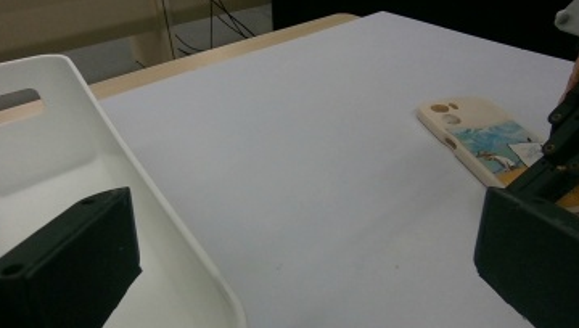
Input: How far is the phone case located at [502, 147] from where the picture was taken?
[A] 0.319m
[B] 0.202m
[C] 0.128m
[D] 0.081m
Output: A
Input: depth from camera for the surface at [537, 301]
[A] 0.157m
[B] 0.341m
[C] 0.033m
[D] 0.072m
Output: D
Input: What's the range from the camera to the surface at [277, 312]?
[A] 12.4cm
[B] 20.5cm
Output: B
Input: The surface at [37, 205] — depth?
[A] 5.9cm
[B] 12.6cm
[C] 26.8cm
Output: C
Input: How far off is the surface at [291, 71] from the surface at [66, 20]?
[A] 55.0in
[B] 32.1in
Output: A
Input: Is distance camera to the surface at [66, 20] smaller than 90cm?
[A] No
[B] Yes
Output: A
